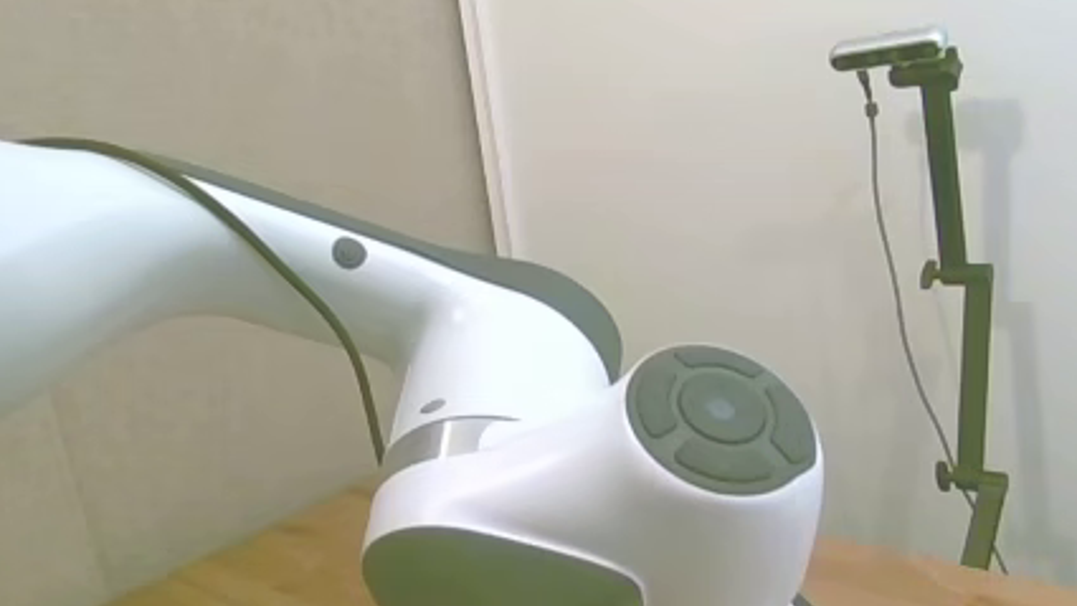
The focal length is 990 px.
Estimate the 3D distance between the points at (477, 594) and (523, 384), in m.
0.088
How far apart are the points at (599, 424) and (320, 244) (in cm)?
14.6
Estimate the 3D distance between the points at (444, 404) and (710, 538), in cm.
12.0
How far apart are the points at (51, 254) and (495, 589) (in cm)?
18.7
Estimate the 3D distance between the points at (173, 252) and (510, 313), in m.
0.137
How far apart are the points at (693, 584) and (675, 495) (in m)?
0.046
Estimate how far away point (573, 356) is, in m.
0.424
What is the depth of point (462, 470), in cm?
36.8
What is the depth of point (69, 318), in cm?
33.4
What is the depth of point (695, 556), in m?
0.353
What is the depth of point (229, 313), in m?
0.425
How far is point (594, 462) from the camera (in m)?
0.350
